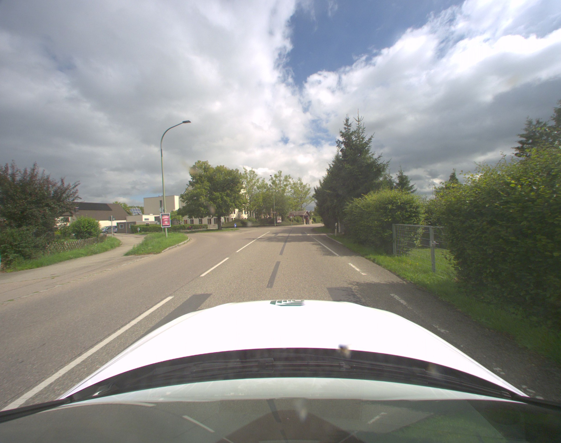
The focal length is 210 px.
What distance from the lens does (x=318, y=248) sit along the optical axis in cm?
1038

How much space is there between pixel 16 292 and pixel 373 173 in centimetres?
1588

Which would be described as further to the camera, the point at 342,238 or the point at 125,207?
the point at 125,207

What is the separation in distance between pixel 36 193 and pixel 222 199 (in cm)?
2093

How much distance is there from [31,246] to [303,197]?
6339 centimetres

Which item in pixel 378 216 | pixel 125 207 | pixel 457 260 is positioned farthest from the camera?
pixel 125 207

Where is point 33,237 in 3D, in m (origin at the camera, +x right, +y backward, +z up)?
(-12.65, -10.57, -0.87)

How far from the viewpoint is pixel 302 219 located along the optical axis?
5705 cm

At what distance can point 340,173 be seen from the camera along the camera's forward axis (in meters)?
14.8

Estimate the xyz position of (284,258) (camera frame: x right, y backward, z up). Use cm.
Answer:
(0, -815, -147)

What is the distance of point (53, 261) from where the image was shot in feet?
34.5

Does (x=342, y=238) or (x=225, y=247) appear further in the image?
(x=342, y=238)

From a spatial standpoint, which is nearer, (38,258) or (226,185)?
(38,258)

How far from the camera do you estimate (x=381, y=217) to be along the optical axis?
8570 mm

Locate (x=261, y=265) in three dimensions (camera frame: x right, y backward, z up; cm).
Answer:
(-75, -704, -149)

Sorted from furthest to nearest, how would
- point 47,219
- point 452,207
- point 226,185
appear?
point 226,185 → point 47,219 → point 452,207

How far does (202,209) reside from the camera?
30.2 metres

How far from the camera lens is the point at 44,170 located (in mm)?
10905

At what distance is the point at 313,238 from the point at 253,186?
3934 cm

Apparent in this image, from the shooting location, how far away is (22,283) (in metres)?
6.10

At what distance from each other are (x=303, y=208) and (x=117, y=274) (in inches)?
2548

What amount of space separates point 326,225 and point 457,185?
28.5m

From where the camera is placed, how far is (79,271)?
7.28 m
